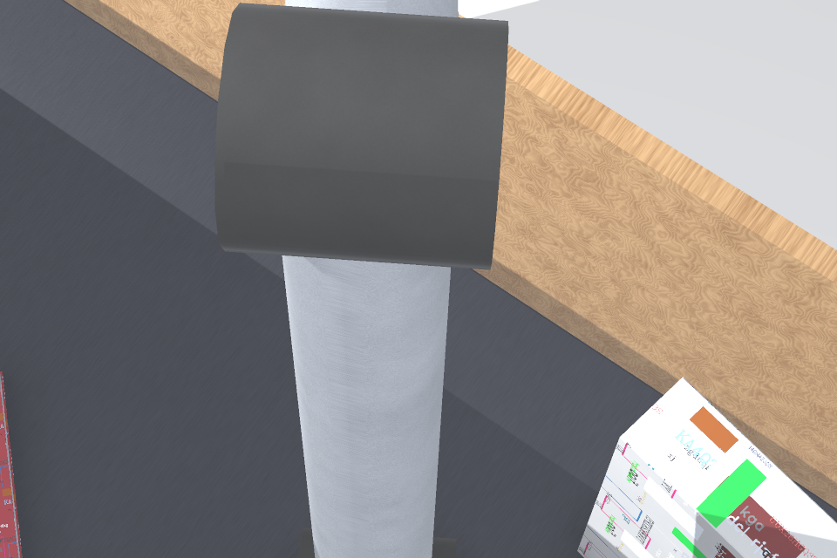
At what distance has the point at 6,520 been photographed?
1.39 meters

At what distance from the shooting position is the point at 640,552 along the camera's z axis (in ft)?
4.18

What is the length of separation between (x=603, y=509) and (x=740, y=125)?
1.07m

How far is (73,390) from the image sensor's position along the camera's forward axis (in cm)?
144.9

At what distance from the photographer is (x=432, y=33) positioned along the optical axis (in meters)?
0.71

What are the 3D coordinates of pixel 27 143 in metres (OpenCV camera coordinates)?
(-0.313, -0.109, 1.524)

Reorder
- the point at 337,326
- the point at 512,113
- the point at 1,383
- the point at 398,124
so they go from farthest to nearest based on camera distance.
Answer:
the point at 1,383 → the point at 512,113 → the point at 337,326 → the point at 398,124

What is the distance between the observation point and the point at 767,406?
1453 millimetres

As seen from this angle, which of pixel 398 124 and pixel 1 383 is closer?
pixel 398 124

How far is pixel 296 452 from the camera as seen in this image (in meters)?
1.43

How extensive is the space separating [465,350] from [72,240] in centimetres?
32.0

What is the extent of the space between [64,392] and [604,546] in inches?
16.85

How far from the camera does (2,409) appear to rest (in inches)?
56.08

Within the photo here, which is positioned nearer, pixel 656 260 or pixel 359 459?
pixel 359 459

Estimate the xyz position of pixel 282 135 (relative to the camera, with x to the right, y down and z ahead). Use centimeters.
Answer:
(-4.9, -5.2, 69.2)

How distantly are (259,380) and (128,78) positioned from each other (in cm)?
28.2

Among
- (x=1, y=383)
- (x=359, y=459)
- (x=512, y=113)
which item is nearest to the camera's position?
(x=359, y=459)

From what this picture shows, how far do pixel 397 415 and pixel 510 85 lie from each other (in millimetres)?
426

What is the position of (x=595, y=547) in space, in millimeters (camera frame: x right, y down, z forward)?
(126, 192, 1360)

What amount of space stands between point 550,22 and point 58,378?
3.393ft

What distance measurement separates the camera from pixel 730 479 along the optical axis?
44.22 inches

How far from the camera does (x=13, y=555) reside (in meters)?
1.38
